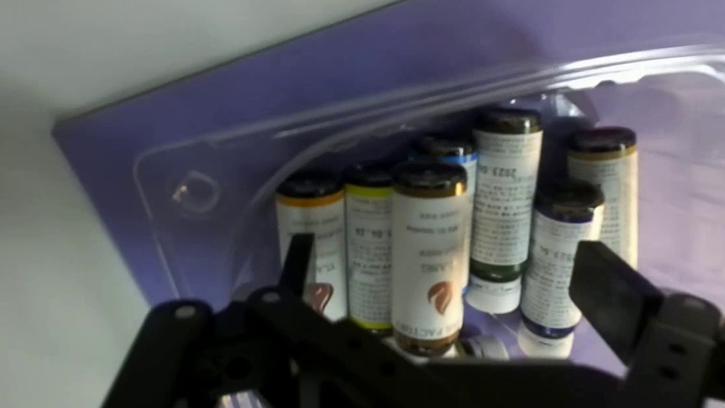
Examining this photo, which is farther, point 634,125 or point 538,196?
point 634,125

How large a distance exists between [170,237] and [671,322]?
0.533 ft

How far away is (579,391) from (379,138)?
4.65 inches

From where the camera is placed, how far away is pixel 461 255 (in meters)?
0.165

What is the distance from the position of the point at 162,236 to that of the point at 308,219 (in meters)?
0.062

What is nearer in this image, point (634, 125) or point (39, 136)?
point (39, 136)

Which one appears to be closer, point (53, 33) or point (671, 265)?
point (53, 33)

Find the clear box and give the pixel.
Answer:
[656, 62]

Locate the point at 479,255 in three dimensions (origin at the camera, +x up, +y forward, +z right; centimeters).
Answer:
(-2.0, 18.6, 4.5)

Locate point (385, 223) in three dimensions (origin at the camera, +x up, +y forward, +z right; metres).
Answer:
(-0.007, 0.168, 0.008)

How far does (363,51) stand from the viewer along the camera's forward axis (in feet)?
0.571

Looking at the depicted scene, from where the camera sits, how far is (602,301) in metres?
0.143

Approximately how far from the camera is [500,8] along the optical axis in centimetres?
17.7

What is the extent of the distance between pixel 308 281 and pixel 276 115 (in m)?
0.072

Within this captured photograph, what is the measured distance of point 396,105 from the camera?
0.599 feet

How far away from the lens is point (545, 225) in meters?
0.177

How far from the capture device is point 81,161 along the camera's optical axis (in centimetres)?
17.0

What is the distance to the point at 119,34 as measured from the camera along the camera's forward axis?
159 mm
